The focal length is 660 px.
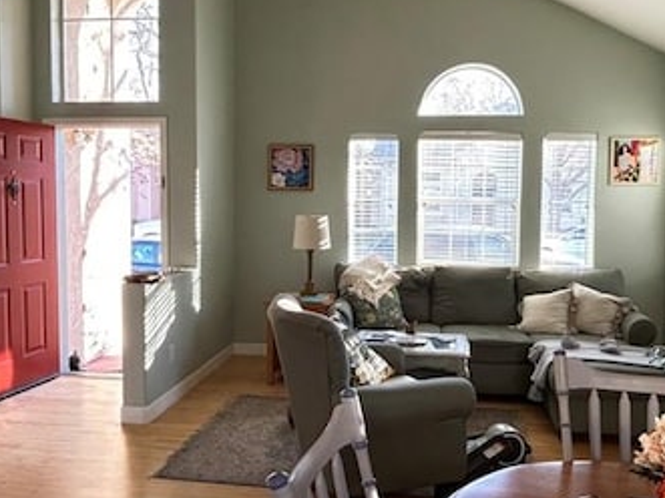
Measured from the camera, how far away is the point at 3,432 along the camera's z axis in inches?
164

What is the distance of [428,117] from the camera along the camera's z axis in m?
5.79

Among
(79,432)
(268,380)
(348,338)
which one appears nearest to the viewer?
(348,338)

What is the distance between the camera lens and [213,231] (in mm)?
5580

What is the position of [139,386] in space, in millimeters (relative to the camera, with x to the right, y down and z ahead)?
(-1235, 884, 4321)

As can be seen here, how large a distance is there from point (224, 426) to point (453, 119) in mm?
3242

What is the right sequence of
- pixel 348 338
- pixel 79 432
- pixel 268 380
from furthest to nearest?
pixel 268 380
pixel 79 432
pixel 348 338

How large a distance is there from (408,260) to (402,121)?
1233 mm

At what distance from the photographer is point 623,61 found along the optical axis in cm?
548

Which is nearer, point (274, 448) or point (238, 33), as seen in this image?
point (274, 448)

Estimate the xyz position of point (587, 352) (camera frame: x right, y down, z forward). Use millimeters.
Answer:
(1660, 671, 4235)

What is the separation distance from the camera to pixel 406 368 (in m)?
4.15

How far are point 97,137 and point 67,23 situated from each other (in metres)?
1.04

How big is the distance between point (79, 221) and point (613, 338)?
466cm

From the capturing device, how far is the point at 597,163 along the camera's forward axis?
221 inches

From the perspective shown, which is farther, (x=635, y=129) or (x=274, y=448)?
(x=635, y=129)

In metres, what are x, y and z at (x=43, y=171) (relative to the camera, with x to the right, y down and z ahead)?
(-2.22, -0.60, 5.17)

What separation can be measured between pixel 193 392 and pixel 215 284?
1027 mm

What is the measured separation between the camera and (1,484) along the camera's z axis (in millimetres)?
3456

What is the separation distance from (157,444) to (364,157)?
3.07 metres

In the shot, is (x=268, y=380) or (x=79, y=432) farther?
(x=268, y=380)

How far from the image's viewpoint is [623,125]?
5531 millimetres

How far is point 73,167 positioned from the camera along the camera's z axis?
591 centimetres
